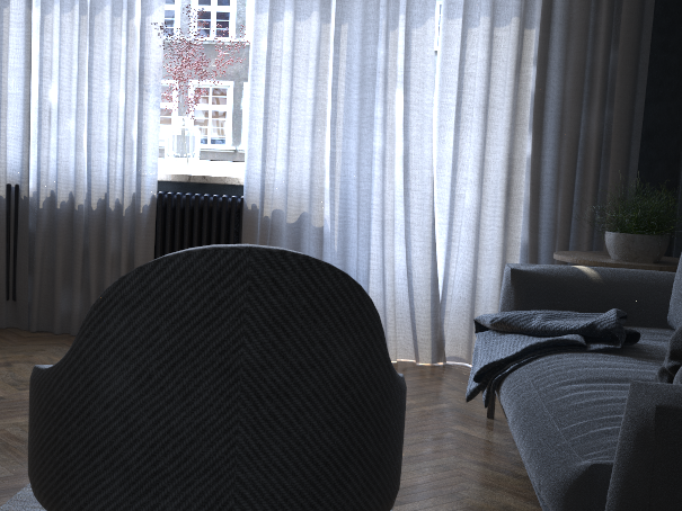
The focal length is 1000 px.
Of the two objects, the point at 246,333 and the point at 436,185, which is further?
the point at 436,185

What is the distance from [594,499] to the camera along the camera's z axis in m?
1.87

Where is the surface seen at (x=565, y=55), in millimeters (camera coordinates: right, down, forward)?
(1024, -917, 4701)

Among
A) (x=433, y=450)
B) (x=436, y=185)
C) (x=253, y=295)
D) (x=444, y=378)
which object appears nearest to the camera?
(x=253, y=295)

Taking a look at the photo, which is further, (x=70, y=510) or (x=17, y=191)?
(x=17, y=191)

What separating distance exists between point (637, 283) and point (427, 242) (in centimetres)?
134

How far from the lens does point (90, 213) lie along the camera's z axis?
16.0 feet

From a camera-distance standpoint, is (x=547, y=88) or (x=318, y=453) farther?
(x=547, y=88)

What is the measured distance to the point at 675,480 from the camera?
1563mm

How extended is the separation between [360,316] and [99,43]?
3.72 m

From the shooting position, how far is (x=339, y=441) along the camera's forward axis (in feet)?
4.89

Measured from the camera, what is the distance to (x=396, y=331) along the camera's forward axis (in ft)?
15.8

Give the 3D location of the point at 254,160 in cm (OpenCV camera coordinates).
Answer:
(-42, -46, 482)

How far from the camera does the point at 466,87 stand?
4.69 m

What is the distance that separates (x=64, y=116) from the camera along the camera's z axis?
15.9ft

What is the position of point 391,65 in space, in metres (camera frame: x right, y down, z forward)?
(0.23, -0.88, 4.68)

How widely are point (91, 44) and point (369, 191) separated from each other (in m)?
1.52

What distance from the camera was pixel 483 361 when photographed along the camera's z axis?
3155 millimetres

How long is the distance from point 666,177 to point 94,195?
2.76m

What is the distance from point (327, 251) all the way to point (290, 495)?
134 inches

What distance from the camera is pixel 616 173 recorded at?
15.4 ft

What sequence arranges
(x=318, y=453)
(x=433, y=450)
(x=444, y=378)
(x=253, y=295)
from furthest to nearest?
1. (x=444, y=378)
2. (x=433, y=450)
3. (x=318, y=453)
4. (x=253, y=295)

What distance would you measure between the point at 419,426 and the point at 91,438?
7.55 ft
